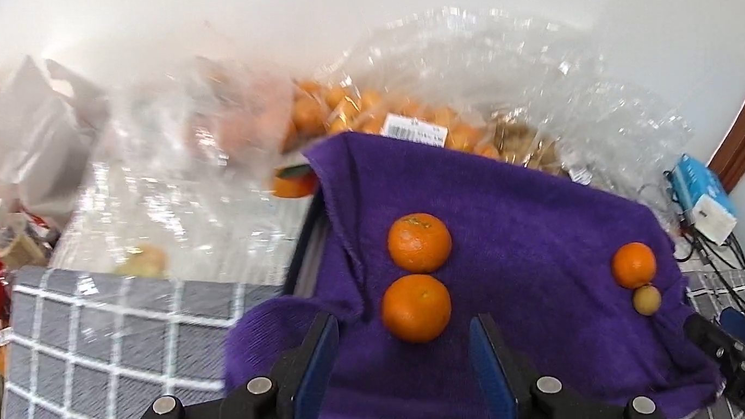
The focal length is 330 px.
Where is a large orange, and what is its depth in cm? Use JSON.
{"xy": [416, 304], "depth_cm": 17.8}
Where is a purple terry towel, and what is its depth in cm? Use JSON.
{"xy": [537, 239], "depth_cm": 26.5}
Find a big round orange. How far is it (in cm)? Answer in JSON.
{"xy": [633, 262], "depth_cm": 23.2}
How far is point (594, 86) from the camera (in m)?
0.312
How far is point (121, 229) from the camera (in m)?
0.175
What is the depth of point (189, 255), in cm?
19.0
